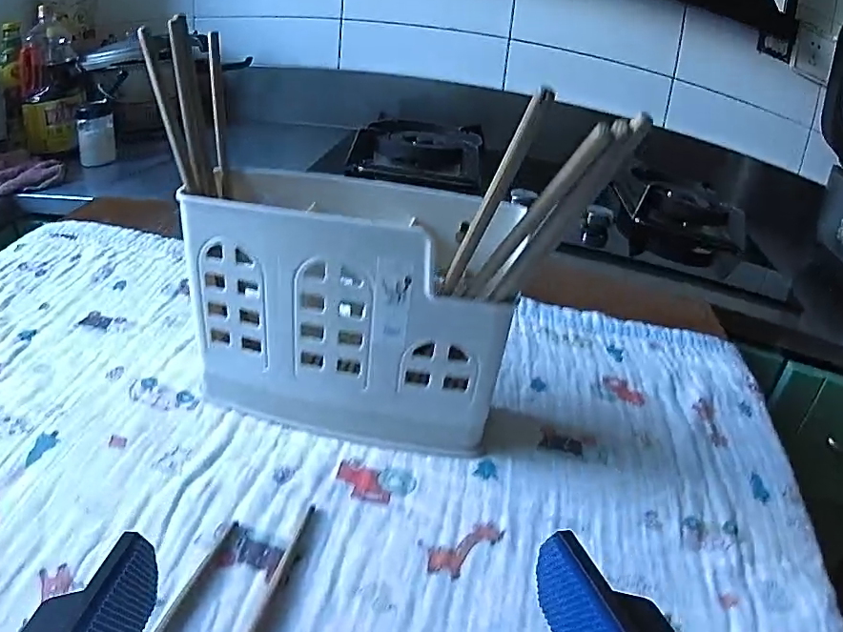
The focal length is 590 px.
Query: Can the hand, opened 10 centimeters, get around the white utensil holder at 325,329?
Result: No
